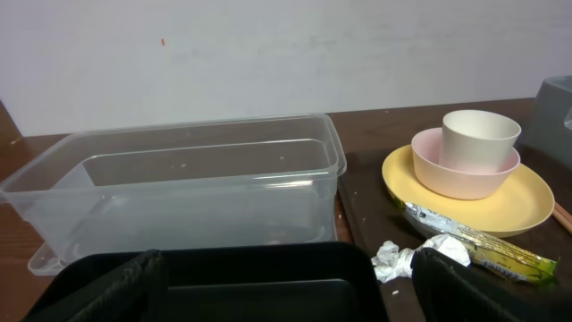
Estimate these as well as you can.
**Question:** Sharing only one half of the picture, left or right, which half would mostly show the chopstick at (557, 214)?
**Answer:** right

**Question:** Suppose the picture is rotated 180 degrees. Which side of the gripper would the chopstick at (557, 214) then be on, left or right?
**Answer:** left

